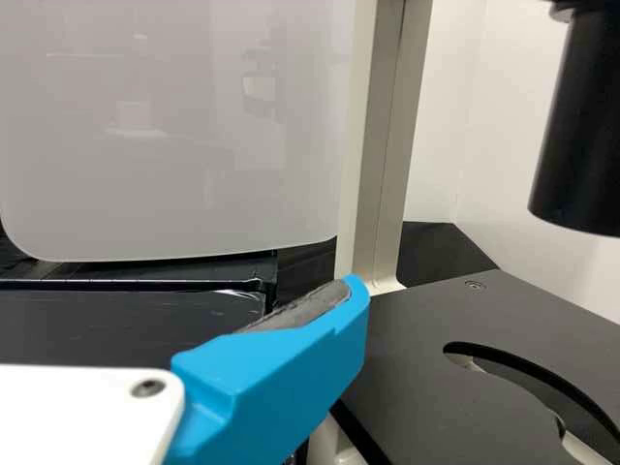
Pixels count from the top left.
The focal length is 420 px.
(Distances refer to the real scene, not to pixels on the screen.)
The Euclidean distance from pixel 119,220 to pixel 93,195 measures 1 inch.
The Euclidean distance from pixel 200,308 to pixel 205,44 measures 7 inches.
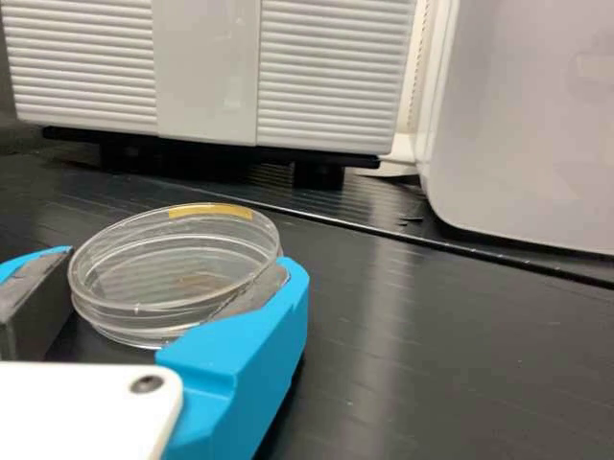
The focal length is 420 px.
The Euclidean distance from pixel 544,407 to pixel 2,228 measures 8 inches.
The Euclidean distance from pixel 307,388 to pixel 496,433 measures 2 inches.
